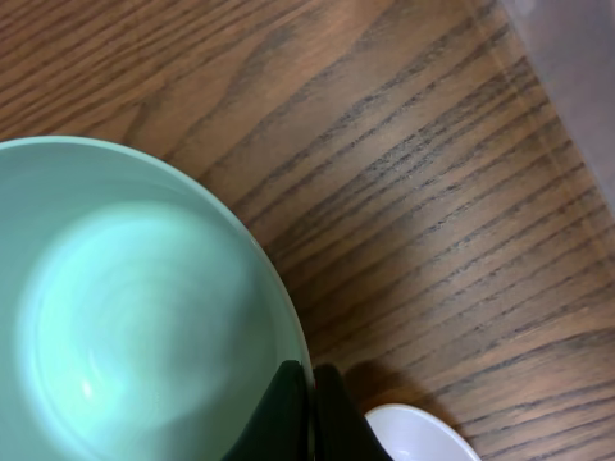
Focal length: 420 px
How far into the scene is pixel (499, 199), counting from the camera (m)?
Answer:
0.123 meters
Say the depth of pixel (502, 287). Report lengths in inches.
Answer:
4.9 inches
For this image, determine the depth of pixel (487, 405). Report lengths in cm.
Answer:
12.5 centimeters
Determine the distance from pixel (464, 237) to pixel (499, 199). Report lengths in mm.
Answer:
15 millimeters
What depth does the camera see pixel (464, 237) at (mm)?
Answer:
125 millimeters
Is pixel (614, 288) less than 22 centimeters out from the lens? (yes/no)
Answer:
Yes
